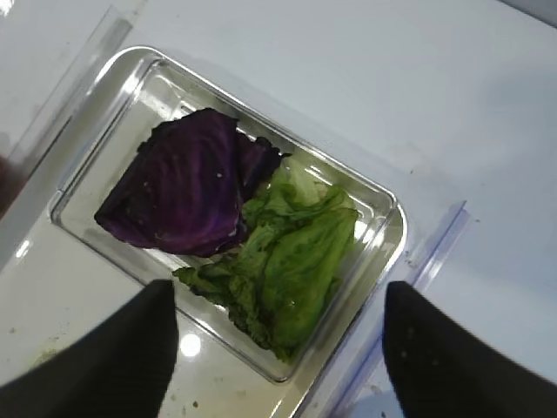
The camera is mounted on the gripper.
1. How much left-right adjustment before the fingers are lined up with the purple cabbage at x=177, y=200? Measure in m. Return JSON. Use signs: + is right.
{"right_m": -0.068}
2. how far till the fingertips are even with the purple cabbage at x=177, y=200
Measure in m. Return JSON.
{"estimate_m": 0.164}
